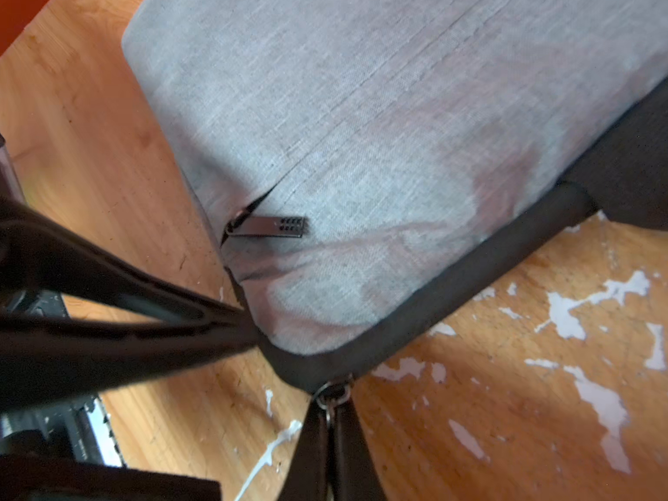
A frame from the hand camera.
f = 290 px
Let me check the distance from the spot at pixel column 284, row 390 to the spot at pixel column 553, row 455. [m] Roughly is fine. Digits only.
0.11
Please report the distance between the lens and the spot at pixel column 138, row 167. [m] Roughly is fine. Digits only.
0.23
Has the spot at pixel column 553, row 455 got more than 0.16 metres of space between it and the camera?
nope
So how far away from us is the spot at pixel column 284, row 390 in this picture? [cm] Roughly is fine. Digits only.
14
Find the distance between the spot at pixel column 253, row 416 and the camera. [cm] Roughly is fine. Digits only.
14
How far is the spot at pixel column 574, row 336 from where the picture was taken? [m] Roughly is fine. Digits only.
0.11
